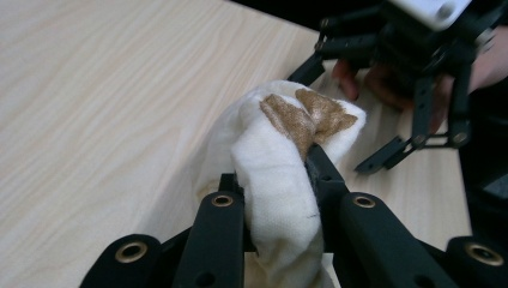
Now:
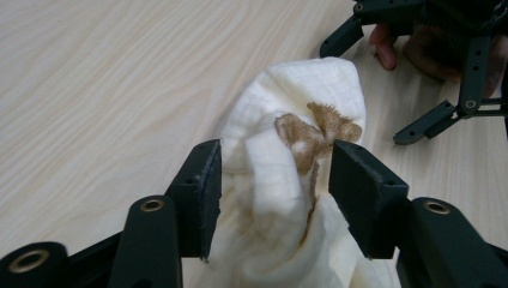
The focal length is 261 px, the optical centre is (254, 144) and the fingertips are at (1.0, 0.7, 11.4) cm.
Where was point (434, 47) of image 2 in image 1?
[391, 79]
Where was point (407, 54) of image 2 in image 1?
[369, 85]
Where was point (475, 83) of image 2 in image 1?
[422, 119]
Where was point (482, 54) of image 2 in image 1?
[426, 93]
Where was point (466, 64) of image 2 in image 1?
[414, 101]
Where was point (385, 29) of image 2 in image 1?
[346, 63]
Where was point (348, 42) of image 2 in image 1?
[310, 78]
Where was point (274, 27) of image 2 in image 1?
[243, 60]
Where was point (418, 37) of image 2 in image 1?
[377, 70]
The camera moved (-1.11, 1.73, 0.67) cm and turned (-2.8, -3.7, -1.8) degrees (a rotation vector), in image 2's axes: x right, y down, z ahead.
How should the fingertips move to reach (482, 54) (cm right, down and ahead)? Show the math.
In image 1: (426, 93)
Lens distortion: small
Without the rotation = (426, 93) rotated by (2.8, 3.7, 1.8) degrees = (455, 83)
Shift in y = 83 − 54 = 29 px
Pixels from centre = 83 − 144 = -61 px
Depth = (focal length × move down − pixels from centre × move ahead) / shift = (261 × 1.73 − (-61) × 0.67) / 29 = (451.53 − (-40.87)) / 29 = 492.4 / 29 = 17.0 cm
Right of the camera ≈ 15.0 cm
Down from the camera ≈ -5.9 cm
From the fingertips = (right, down, depth) − fingertips = (15.0, -5.9, 17.0) − (1.0, 0.7, 11.4) = (14.0, -6.6, 5.6) cm
If I closed now, would that point be between the fingertips? no
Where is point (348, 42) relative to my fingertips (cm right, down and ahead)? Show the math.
In image 1: (310, 78)
Lens distortion: small
Without the rotation = (310, 78) rotated by (2.8, 3.7, 1.8) degrees = (331, 65)
Shift in y = 65 − 42 = 23 px
Pixels from centre = 65 − 144 = -79 px
Depth = (focal length × move down − pixels from centre × move ahead) / shift = (261 × 1.73 − (-79) × 0.67) / 23 = (451.53 − (-52.93)) / 23 = 504.46 / 23 = 21.9 cm
Right of the camera = (x − centre x) × depth / focal length = (348 − 254) × 21.9 / 261 = 7.9 cm
Down from the camera = (y − centre y) × depth / focal length = (42 − 144) × 21.9 / 261 = -8.6 cm
From the fingertips = (right, down, depth) − fingertips = (7.9, -8.6, 21.9) − (1.0, 0.7, 11.4) = (6.9, -9.3, 10.5) cm
If I closed now, would that point be between the fingertips? no
